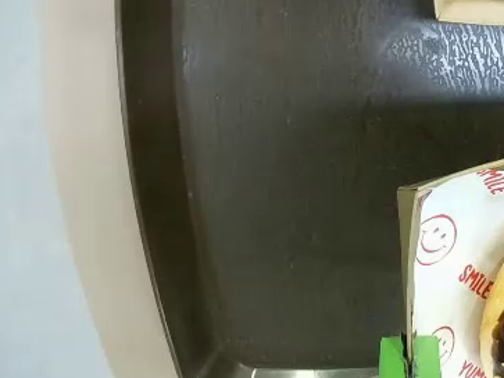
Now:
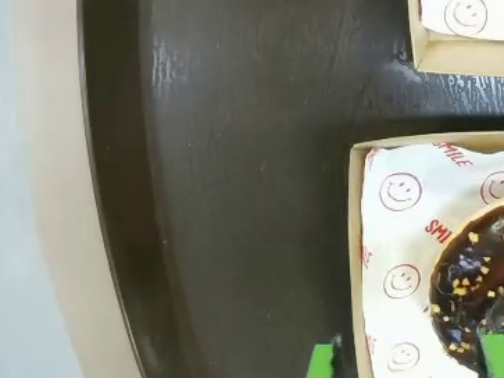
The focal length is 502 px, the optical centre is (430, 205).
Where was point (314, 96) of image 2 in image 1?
[338, 51]
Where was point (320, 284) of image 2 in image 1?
[340, 231]
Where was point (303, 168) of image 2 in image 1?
[327, 119]
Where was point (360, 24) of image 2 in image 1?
out of view
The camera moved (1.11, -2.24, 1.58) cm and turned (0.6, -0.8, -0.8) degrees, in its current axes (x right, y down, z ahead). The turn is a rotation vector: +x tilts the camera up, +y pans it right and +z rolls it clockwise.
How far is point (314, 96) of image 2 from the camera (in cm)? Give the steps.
In image 1: (338, 51)
Lens distortion: too large to triangulate
Depth by eye ~ 20.5 cm
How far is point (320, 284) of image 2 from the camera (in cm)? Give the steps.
In image 1: (340, 231)
Lens distortion: small
Without the rotation = (340, 231) rotated by (-0.6, 0.8, 0.8) degrees = (347, 235)
Disparity in y = 235 - 284 = -49 px
Pixels from centre = 235 - 205 = 30 px
Depth = (focal length * move down - pixels from centre * move ahead) / disparity = (502 * (-2.24) - 30 * 1.58) / (-49) = (-1124.48 - 47.4) / (-49) = -1171.88 / (-49) = 23.9 cm
